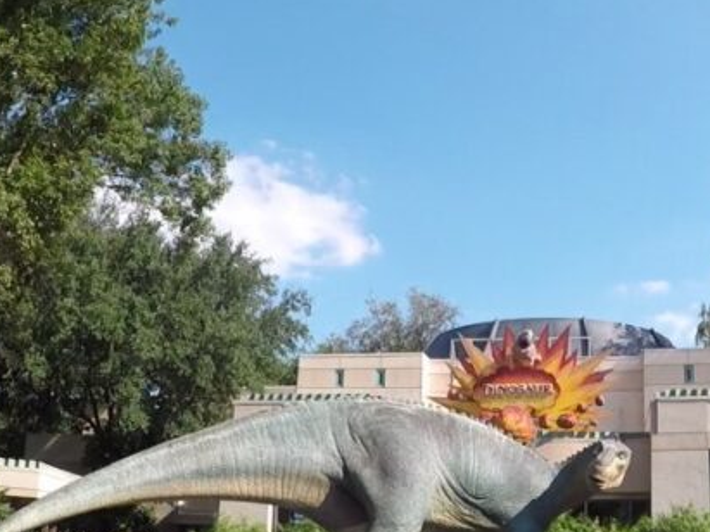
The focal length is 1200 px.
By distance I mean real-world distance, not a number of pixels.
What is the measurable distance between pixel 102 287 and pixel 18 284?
1684 cm

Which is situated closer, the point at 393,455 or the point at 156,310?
the point at 393,455

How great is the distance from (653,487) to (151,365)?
18.2 metres

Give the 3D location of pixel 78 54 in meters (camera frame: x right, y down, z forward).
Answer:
(-4.84, -3.73, 22.21)

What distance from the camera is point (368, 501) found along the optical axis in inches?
446

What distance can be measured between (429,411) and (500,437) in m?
0.82

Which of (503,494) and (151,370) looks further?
(151,370)

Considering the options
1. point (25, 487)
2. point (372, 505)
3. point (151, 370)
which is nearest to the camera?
point (372, 505)

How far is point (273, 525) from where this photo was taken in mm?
34616

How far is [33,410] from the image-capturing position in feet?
150

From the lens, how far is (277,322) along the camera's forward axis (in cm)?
4775

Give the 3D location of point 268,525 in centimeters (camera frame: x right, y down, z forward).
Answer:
(-242, 741, 3429)

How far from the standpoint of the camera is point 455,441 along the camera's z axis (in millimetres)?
11790

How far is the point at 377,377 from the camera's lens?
4099cm

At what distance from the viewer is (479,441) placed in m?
11.9

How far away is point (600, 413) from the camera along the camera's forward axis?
39.9 m

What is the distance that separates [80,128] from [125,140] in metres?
0.81

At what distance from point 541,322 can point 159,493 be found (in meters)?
38.8

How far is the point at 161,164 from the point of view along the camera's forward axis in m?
25.6

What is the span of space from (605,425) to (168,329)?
1543cm

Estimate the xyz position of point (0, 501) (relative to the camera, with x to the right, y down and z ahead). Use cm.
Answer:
(-849, 574, 3002)

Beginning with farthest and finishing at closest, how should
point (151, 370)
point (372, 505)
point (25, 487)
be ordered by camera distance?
point (151, 370) → point (25, 487) → point (372, 505)

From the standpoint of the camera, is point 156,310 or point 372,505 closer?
point 372,505
